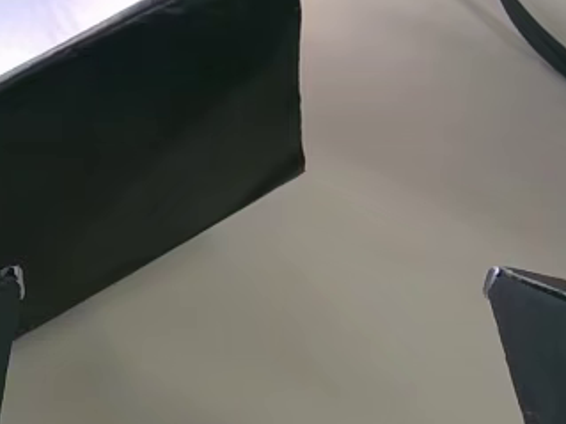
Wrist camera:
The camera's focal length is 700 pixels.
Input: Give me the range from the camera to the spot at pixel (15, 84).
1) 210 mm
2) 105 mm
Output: 2) 105 mm
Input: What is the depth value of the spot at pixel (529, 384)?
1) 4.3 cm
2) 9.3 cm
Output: 2) 9.3 cm
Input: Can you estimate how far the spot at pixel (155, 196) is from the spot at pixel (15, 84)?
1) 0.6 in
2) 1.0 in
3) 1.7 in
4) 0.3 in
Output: 3) 1.7 in
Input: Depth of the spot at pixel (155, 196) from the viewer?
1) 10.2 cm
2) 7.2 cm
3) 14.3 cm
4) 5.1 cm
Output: 3) 14.3 cm
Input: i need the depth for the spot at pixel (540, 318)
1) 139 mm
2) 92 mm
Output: 2) 92 mm
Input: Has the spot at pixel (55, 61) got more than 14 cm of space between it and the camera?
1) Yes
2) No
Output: 2) No
